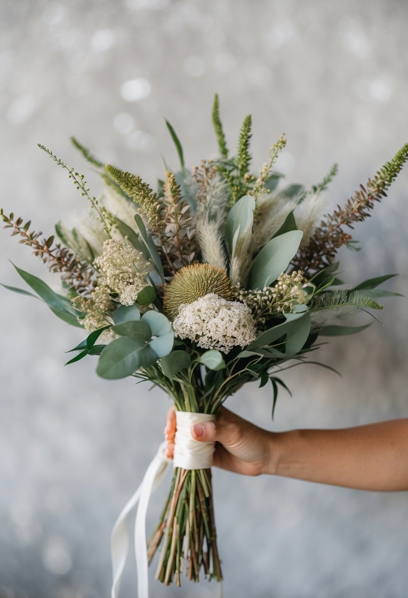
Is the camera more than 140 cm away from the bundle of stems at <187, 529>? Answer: no
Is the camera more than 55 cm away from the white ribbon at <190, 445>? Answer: yes
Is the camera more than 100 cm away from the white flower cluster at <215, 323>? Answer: no
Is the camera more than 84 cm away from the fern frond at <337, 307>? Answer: no
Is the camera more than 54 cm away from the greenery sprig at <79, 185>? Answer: yes
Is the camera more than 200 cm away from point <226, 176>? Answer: no
